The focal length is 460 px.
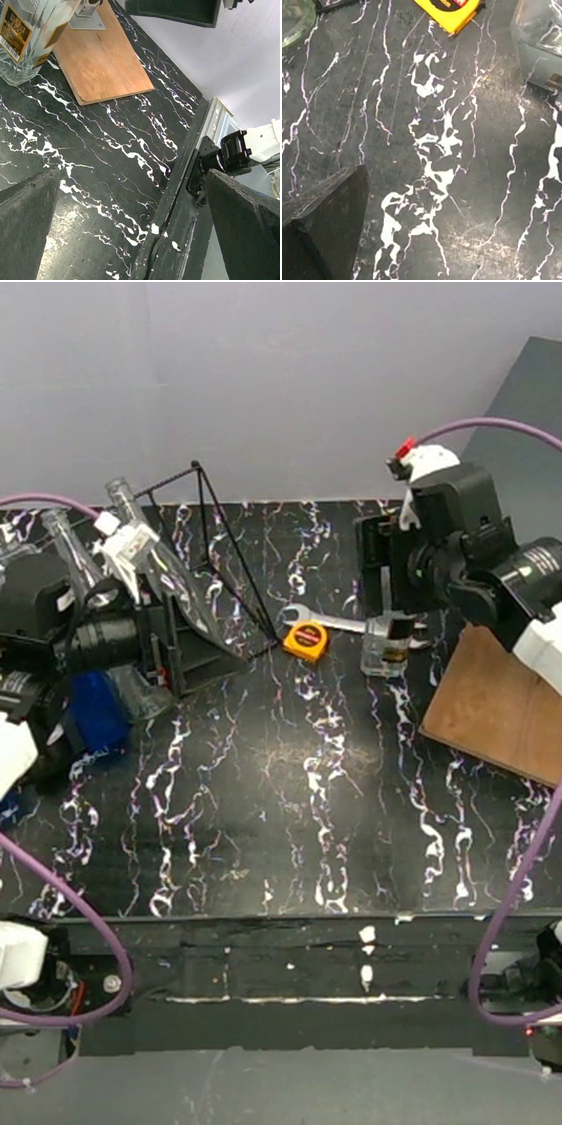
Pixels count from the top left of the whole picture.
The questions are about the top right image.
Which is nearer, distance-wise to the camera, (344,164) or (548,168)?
(548,168)

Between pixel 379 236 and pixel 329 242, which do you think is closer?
pixel 329 242

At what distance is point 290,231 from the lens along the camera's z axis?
94mm

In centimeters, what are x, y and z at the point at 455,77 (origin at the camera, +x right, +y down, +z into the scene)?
(3.2, -5.8, 41.3)

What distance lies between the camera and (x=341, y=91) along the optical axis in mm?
438

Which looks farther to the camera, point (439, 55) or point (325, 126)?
point (325, 126)

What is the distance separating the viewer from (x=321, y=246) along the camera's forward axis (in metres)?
0.108

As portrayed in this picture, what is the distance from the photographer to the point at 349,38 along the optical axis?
0.434 m

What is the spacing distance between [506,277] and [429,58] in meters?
0.211

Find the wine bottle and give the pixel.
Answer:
[559, 15]

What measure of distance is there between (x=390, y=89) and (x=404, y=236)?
0.447 feet

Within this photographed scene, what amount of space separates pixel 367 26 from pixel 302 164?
14.4 centimetres

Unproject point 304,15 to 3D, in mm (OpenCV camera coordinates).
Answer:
(-100, -109, 402)

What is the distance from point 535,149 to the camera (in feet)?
1.313

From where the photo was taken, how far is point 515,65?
1.316ft

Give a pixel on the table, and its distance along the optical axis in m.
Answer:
[449,141], 0.417 m

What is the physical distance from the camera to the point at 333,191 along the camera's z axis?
117 millimetres

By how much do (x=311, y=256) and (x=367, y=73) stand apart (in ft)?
1.122

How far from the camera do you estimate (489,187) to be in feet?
1.348
